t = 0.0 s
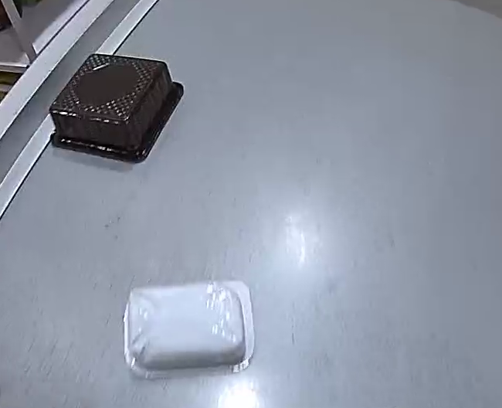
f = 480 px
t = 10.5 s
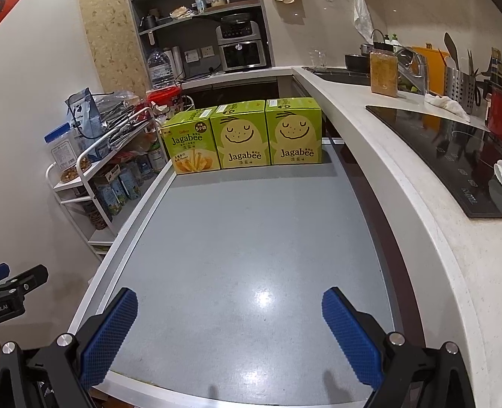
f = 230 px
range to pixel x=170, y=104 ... 107.5cm
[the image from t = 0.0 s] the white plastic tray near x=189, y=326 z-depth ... 15.8cm
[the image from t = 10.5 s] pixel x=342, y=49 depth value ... 103.4cm
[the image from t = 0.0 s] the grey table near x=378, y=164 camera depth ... 21.7cm
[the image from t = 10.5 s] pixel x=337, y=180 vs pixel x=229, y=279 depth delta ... 13.4cm
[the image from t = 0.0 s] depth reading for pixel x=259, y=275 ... 18.7cm
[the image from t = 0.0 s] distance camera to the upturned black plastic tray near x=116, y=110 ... 20.9cm
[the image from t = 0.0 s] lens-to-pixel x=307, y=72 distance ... 25.3cm
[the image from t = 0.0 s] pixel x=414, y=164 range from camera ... 21.8cm
